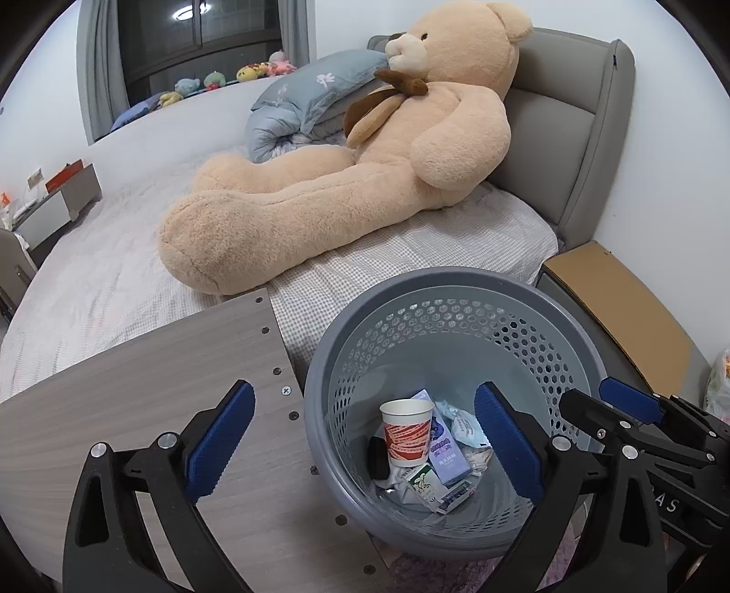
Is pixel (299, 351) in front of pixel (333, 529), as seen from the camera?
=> no
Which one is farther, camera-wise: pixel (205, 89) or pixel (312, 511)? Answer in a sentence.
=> It would be pixel (205, 89).
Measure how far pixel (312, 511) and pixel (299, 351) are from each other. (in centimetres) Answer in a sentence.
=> I get 26.9 cm.
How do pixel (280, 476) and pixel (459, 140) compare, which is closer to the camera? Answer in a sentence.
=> It looks like pixel (280, 476) is nearer.
